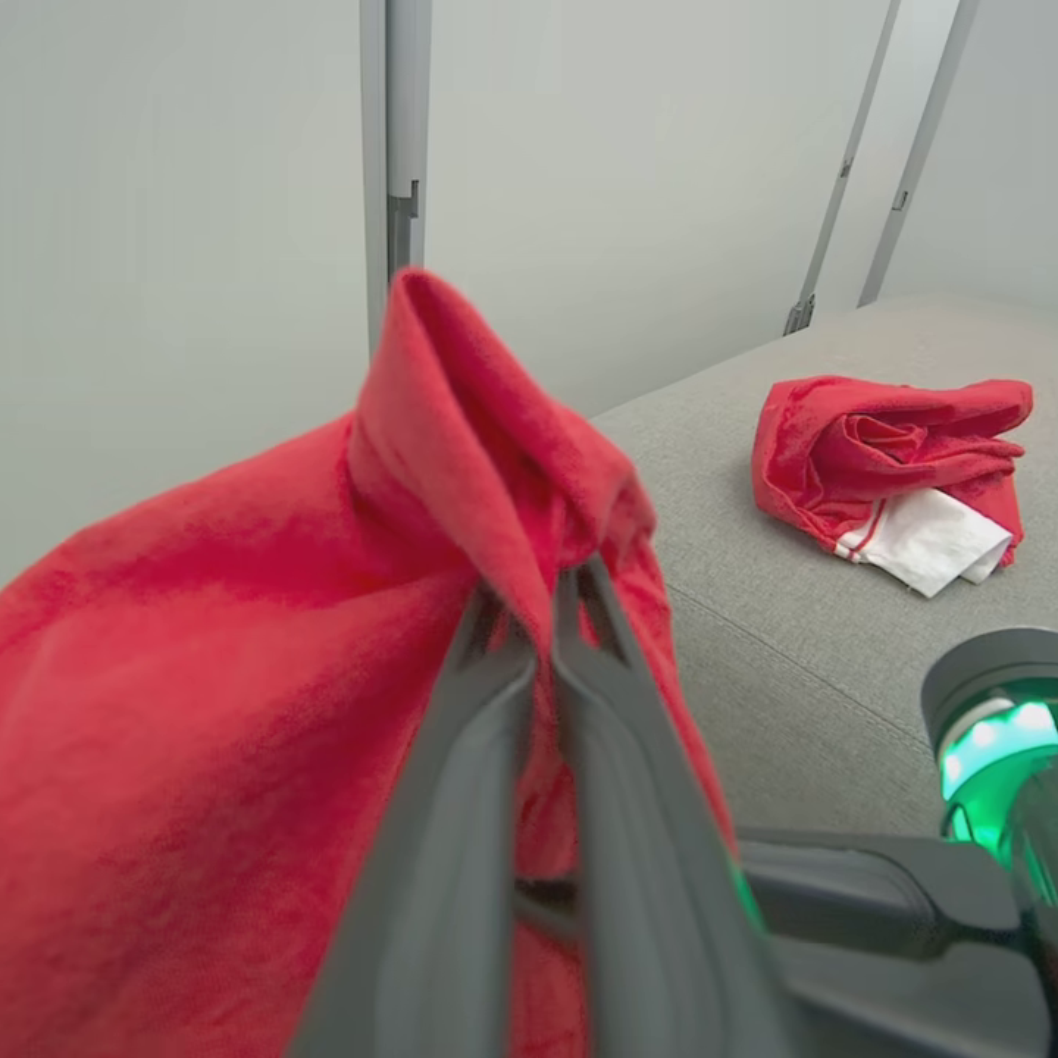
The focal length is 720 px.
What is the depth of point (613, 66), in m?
0.81
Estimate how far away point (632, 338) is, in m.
1.10
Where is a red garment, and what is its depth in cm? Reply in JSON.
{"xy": [864, 443], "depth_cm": 47.2}
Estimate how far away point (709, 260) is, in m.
1.18
